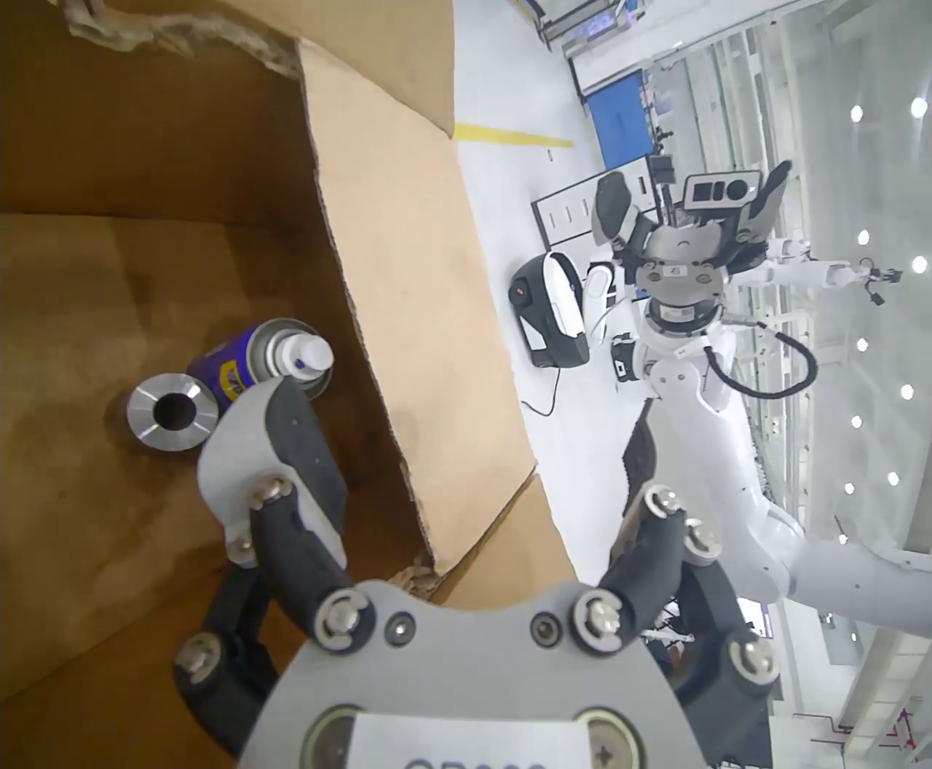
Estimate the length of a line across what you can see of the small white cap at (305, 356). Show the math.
True size ≈ 2.5 cm
Endpoints: (279, 345), (330, 368)
Apparent size = √((330 − 279)² + (368 − 345)²) = 56 px
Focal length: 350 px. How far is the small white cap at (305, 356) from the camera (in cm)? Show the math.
Depth = focal length × true size / apparent size = 350 × 2.5 / 56 = 15.6 cm
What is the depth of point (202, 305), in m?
0.219
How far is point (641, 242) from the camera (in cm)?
28.9
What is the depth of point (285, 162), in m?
0.185
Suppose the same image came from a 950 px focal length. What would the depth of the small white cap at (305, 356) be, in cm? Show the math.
Depth = focal length × true size / apparent size = 950 × 2.5 / 56 = 42.4 cm
